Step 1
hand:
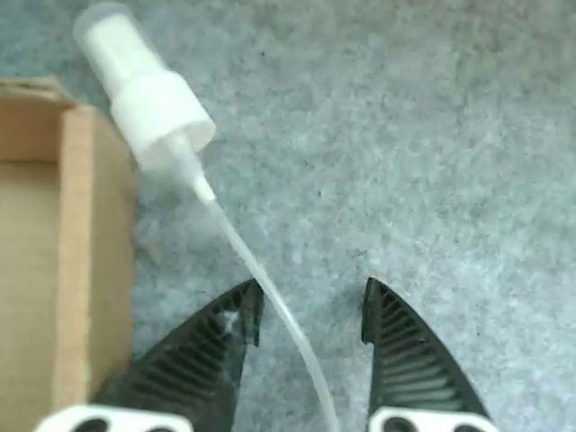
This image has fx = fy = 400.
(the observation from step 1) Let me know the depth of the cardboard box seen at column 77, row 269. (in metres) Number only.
0.078
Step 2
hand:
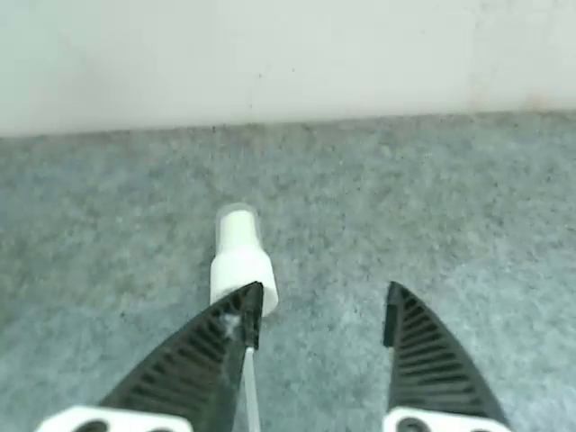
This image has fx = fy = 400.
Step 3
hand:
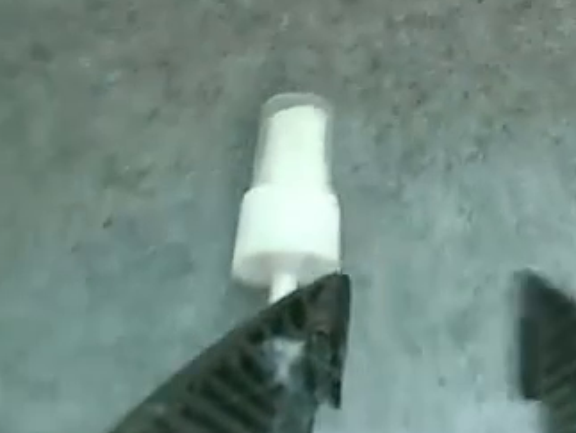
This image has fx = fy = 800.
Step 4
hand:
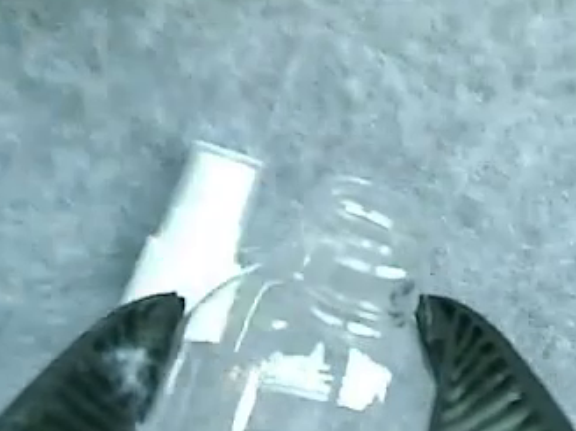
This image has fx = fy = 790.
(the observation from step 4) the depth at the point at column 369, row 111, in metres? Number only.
0.197
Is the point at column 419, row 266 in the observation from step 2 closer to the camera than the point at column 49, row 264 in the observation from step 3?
yes
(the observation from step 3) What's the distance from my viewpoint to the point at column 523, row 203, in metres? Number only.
0.195
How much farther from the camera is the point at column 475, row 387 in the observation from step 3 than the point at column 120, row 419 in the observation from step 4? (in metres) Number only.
0.082
